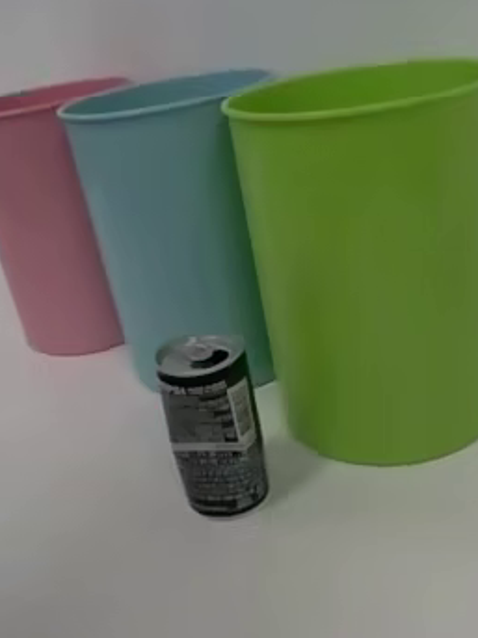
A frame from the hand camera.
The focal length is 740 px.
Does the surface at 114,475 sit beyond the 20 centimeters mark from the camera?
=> yes
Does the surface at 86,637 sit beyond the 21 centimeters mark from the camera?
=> yes
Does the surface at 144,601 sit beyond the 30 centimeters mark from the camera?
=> yes
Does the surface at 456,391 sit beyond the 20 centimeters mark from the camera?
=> yes
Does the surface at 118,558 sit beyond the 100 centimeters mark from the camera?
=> no
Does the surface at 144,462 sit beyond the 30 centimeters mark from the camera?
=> yes
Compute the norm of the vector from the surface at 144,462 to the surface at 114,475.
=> 2.2 centimeters
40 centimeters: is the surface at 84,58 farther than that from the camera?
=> yes
